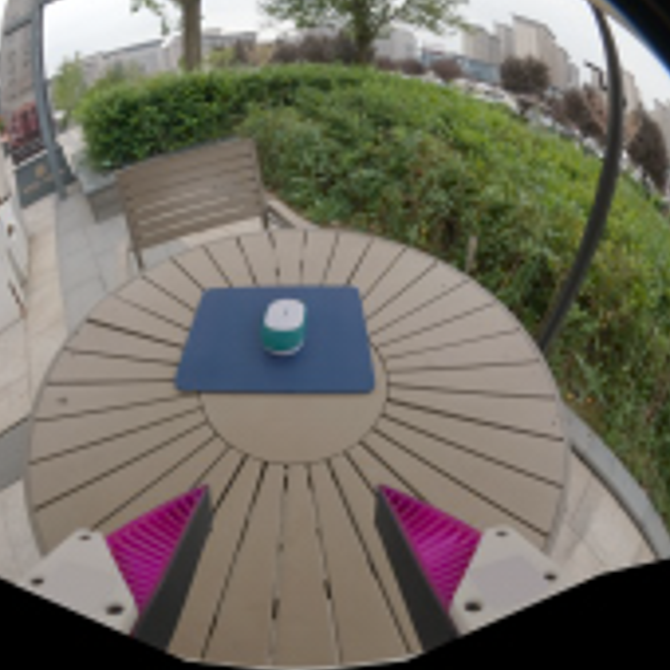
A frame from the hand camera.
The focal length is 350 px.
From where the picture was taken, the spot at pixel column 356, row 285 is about 0.579 m away.
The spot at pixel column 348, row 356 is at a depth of 0.460 m.
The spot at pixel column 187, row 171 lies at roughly 0.942 m from the camera.
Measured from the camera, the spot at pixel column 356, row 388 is 0.424 m away.
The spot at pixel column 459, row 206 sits 1.681 m from the camera.
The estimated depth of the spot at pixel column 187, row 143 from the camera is 2.763 m.
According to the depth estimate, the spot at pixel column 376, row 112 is 2.270 m from the camera.
